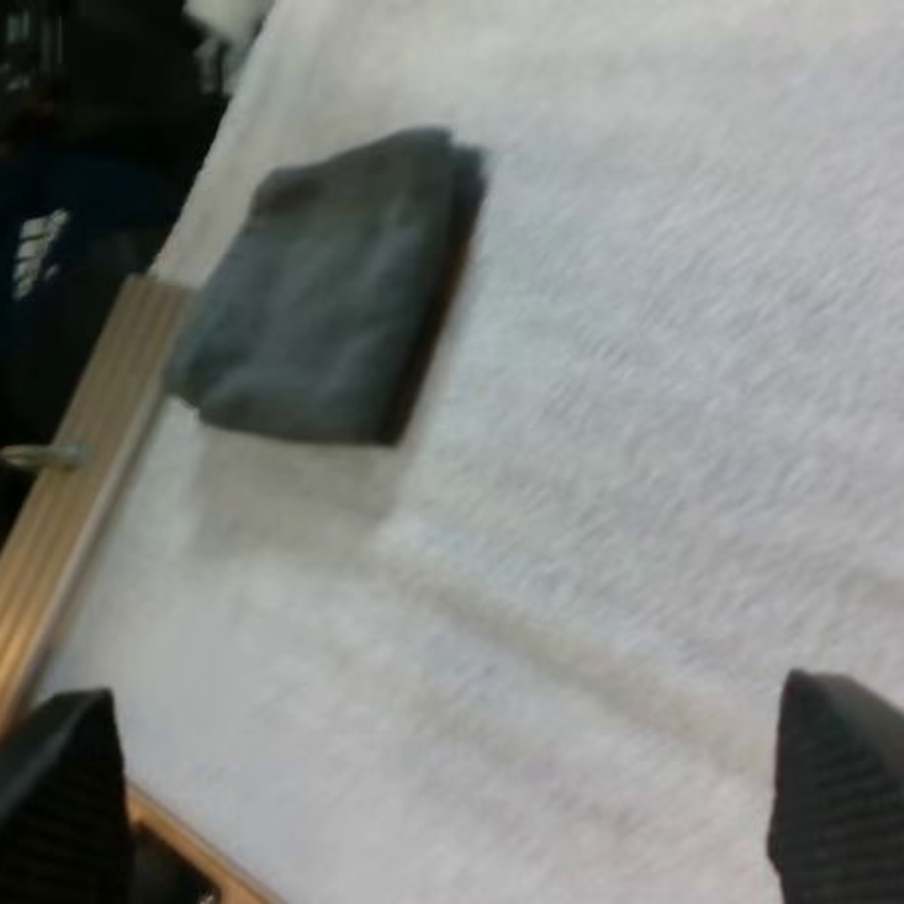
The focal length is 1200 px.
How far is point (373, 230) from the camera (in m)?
0.551
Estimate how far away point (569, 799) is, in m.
0.432
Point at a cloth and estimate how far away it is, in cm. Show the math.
Position in the image: (298, 345)
Edges: (264, 435), (379, 142)
Size in the image = √((379 − 264)² + (435 − 142)²) = 315 px
True size ≈ 14.7 cm
Distance = focal length × true size ÷ size in the image = 1200 × 14.7 ÷ 315 = 56.0 cm
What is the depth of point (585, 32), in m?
0.537
